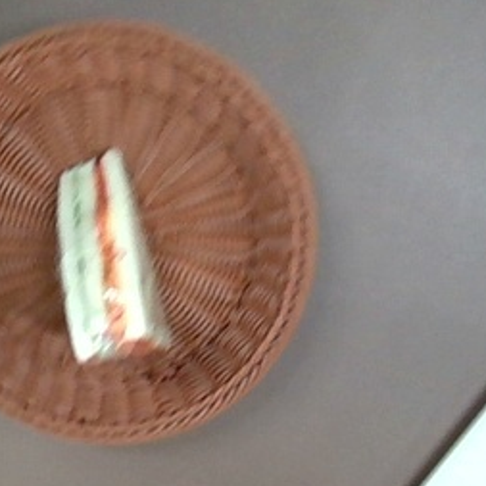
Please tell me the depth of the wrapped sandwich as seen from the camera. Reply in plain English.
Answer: The depth is 474 millimeters.
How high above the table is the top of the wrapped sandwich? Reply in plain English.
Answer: Its top is 126 millimeters up.
